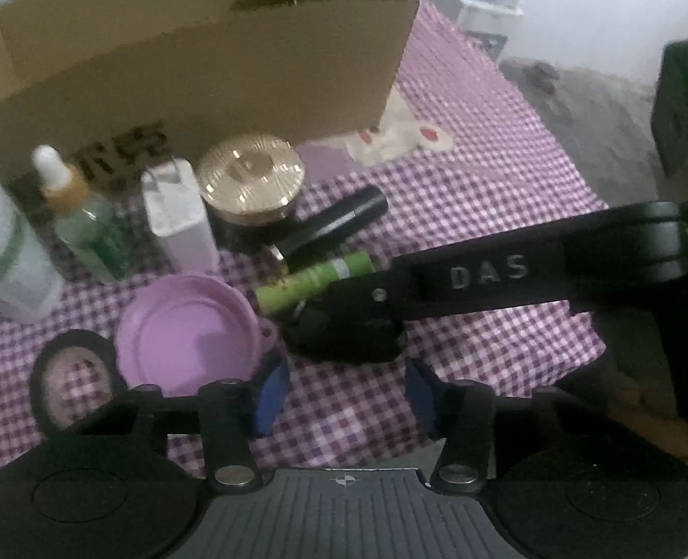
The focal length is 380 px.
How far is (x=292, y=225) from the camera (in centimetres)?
20.0

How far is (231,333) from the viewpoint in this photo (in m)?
0.178

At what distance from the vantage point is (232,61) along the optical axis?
15.6cm

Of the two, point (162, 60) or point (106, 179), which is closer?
point (162, 60)

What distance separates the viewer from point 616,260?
66 millimetres

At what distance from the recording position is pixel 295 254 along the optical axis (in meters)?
0.188

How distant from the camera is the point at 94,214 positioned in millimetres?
140

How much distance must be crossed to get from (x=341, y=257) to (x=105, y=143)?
0.143m

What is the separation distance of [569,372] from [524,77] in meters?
1.418

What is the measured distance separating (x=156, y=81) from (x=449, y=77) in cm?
26.9

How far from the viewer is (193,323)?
177 mm

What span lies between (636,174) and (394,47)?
1.431 m

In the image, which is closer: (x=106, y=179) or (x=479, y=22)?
(x=106, y=179)

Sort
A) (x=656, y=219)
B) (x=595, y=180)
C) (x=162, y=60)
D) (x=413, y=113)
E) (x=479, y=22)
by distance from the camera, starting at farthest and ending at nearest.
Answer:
(x=595, y=180)
(x=479, y=22)
(x=413, y=113)
(x=162, y=60)
(x=656, y=219)

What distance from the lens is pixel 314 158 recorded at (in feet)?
0.775

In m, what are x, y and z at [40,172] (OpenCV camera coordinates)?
(-0.119, -0.041, 0.109)

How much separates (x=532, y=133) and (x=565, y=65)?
156.9cm

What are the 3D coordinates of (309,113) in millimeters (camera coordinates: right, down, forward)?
(-21, -101, 217)

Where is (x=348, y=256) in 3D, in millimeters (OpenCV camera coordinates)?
(2, -12, 198)

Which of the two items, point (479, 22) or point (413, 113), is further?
point (479, 22)

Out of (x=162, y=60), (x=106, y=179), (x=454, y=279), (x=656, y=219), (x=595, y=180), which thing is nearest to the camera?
(x=656, y=219)

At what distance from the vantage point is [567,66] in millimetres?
1328

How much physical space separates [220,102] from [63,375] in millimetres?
164
